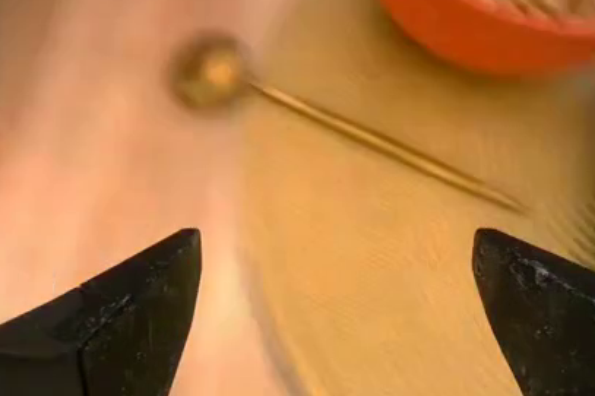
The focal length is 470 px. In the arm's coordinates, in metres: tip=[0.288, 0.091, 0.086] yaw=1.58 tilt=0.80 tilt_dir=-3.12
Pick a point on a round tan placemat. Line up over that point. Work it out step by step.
Round tan placemat: pixel (360, 233)
Spot straight below the gripper: (318, 312)
Error right in the image ≈ 0.019 m
Error up in the image ≈ 0.035 m
Image right, in the arm's axes = (cos(yaw), sin(yaw)) = (cos(1.58), sin(1.58)) = (-0.009, 1.000)
Image up, in the arm's axes = (-sin(yaw), cos(yaw)) = (-1.000, -0.009)
Move = error right · image right + error up · image up = 0.019 · (-0.009, 1.000) + 0.035 · (-1.000, -0.009) = (-0.035, 0.019) m
Target = tip + move = (0.288, 0.091) + (-0.035, 0.019) = (0.253, 0.110) m
Distance to move = √((-0.035)² + 0.019²) = 0.040 m
Lined up to begin with (within 0.02 m)? 0.040 ≥ 0.02, so no
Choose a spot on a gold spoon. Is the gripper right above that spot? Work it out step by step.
Gold spoon: pixel (214, 78)
Spot straight below the gripper: (318, 312)
Error right in the image ≈ -0.053 m
Error up in the image ≈ 0.119 m
Image right, in the arm's axes = (cos(yaw), sin(yaw)) = (cos(1.58), sin(1.58)) = (-0.009, 1.000)
Image up, in the arm's axes = (-sin(yaw), cos(yaw)) = (-1.000, -0.009)
Move = error right · image right + error up · image up = -0.053 · (-0.009, 1.000) + 0.119 · (-1.000, -0.009) = (-0.119, -0.054) m
Target = tip + move = (0.288, 0.091) + (-0.119, -0.054) = (0.169, 0.037) m
Distance to move = √((-0.119)² + (-0.054)²) = 0.131 m
Lined up (within 0.02 m)? 0.131 ≥ 0.02, so no
